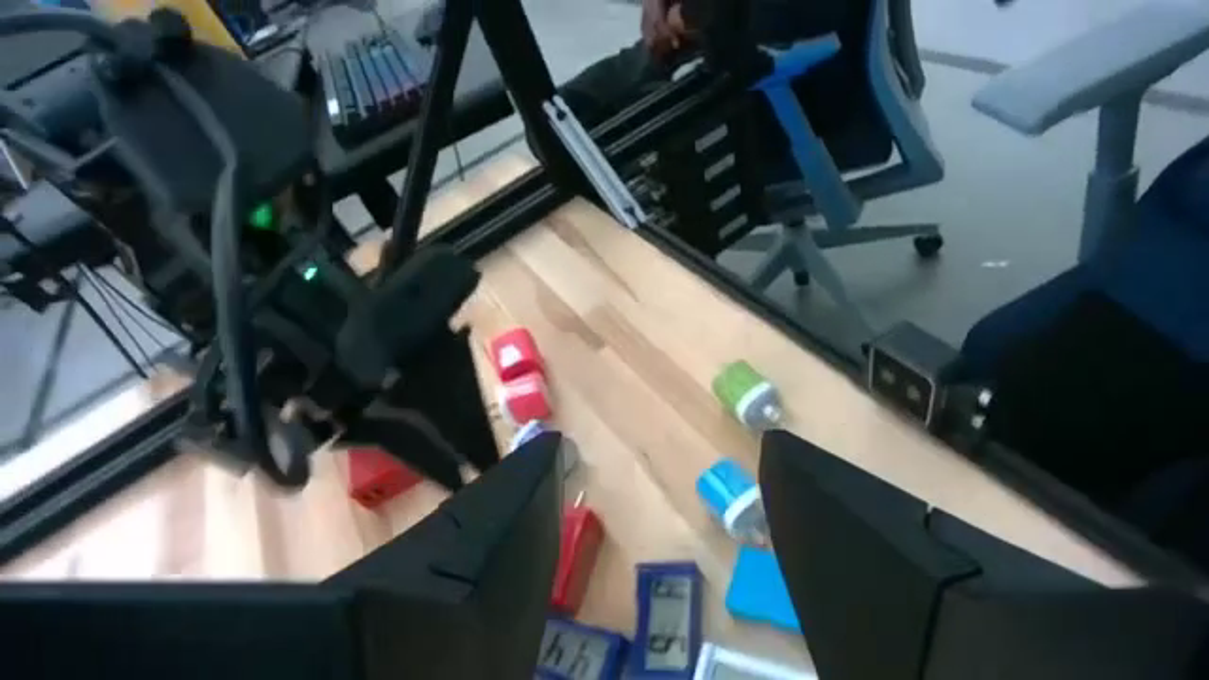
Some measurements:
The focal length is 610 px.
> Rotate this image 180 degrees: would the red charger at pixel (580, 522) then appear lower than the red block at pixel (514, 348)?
no
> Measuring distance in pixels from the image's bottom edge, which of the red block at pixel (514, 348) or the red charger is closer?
the red charger
